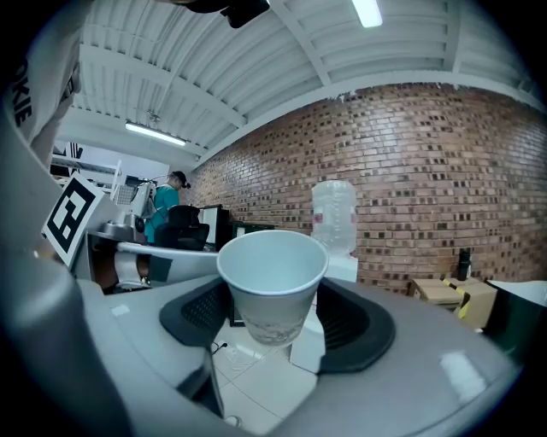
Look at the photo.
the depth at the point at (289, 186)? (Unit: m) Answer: 1.254 m.
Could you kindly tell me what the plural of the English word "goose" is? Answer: The plural of "goose" is "geese".
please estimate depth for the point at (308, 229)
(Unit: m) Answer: 1.100 m.
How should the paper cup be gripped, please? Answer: Grip it gently and keep it upright so that it isn't crushed or tipped over.
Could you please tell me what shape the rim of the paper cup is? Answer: The rim of the paper cup is round.
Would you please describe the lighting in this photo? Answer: Bright overhead lights, dark corners
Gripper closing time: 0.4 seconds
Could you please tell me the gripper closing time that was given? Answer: The gripper closing time given is 0.4 seconds.
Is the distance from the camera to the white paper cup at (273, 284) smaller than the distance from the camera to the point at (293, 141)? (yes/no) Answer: Yes.
